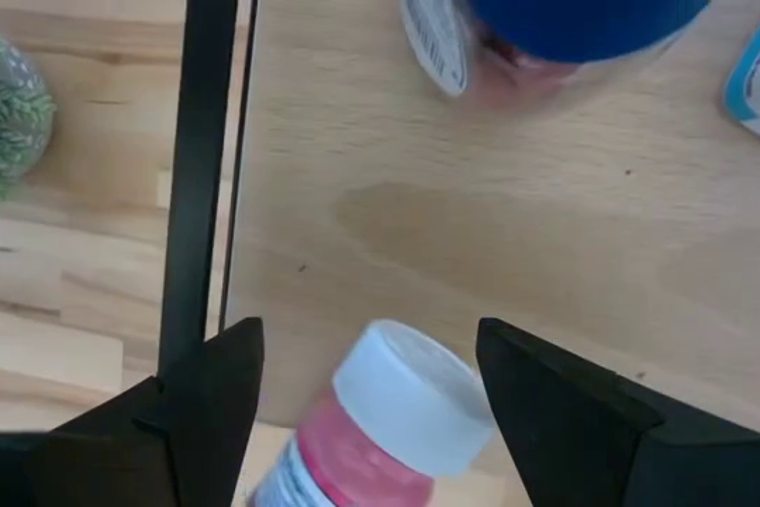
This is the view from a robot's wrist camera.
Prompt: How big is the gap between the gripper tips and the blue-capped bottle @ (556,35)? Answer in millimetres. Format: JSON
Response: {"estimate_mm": 72}

